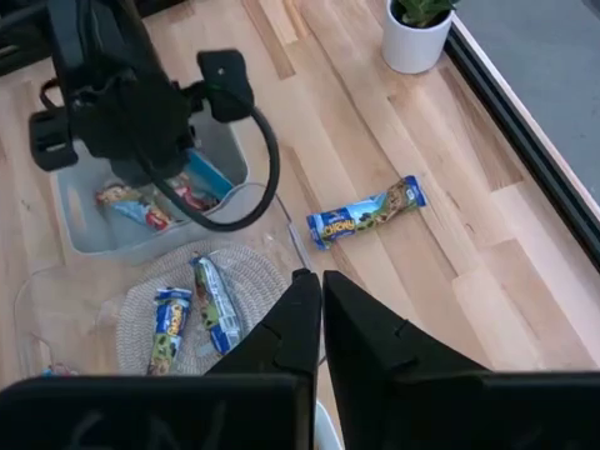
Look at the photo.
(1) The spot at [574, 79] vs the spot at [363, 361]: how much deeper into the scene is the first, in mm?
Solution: about 1356 millimetres
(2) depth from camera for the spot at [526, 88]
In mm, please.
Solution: about 1433 millimetres
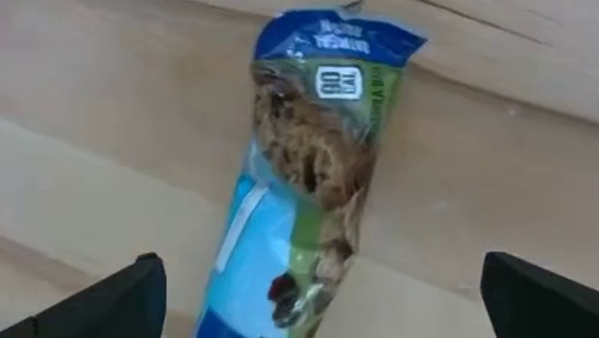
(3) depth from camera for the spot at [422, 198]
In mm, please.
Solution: about 129 millimetres
